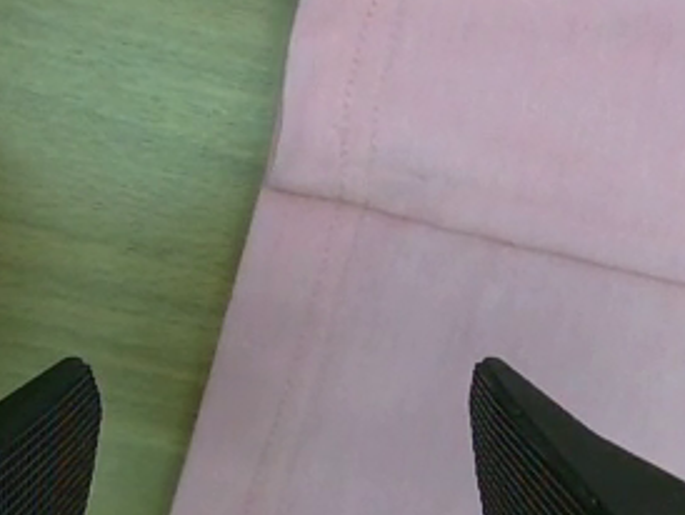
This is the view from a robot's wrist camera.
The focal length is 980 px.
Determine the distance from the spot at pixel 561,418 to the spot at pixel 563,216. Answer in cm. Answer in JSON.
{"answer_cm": 11}

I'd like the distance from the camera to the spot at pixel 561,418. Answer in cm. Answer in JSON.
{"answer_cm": 12}

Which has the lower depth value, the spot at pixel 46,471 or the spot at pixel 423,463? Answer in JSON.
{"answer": "spot at pixel 46,471"}

